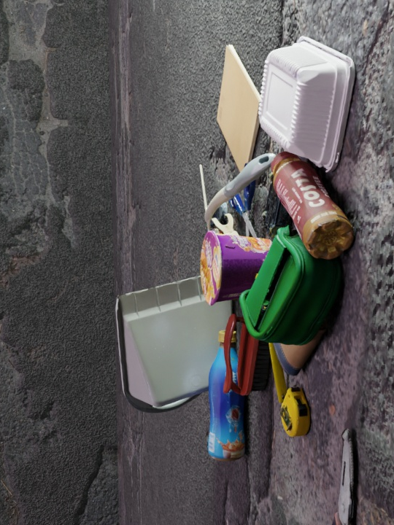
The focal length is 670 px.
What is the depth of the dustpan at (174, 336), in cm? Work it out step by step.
Endpoints: (175, 281), (175, 408)
Physical span ≈ 22.9 cm
Span in the image = 408 − 281 = 127 px
Distance from the camera = focal length × physical span / span in the image = 670 × 22.9 / 127 = 120.8 cm
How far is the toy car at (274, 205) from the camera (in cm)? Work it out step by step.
Endpoints: (267, 174), (289, 226)
Physical span ≈ 7.8 cm
Span in the image = √((289 − 267)² + (226 − 174)²) = 56 px
Distance from the camera = focal length × physical span / span in the image = 670 × 7.8 / 56 = 93.3 cm
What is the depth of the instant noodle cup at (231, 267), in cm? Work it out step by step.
Endpoints: (212, 230), (212, 304)
Physical span ≈ 11.2 cm
Span in the image = 304 − 230 = 74 px
Distance from the camera = focal length × physical span / span in the image = 670 × 11.2 / 74 = 101.4 cm
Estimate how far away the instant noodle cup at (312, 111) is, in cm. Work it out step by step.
Endpoints: (314, 39), (293, 154)
Physical span ≈ 14.4 cm
Span in the image = √((314 − 293)² + (154 − 39)²) = 117 px
Distance from the camera = focal length × physical span / span in the image = 670 × 14.4 / 117 = 82.5 cm
